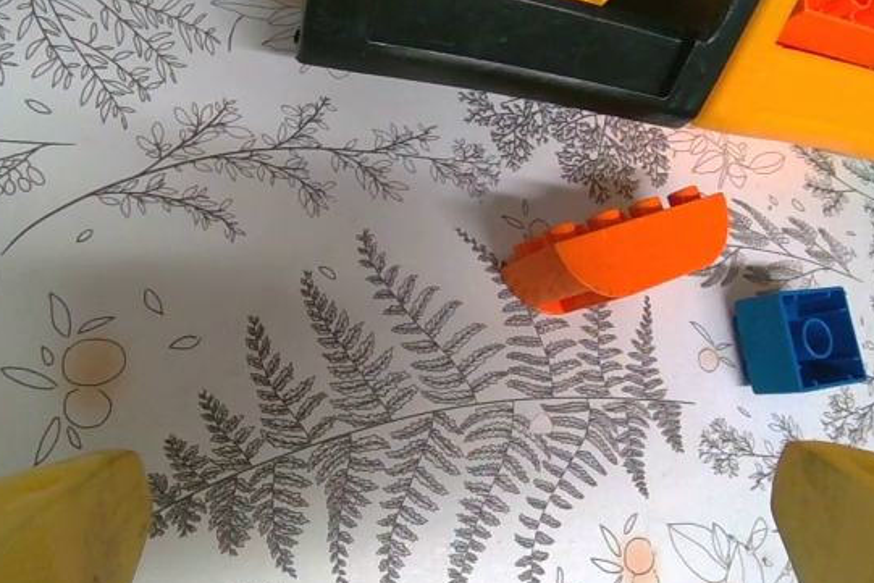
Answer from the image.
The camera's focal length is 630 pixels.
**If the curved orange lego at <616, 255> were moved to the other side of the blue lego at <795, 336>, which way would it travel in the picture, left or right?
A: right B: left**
A: right

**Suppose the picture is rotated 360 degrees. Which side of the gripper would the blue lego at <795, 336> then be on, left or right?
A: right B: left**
A: right

